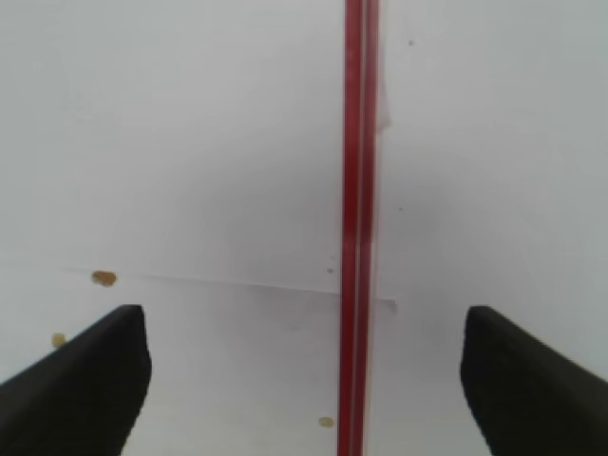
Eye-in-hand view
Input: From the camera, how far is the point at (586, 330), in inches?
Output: 6.8 in
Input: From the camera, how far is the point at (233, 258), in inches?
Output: 6.7 in
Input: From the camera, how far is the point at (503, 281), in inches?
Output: 6.6 in
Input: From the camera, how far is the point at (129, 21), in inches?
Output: 5.8 in
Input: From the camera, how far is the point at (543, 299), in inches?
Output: 6.7 in
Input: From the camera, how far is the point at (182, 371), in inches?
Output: 7.3 in
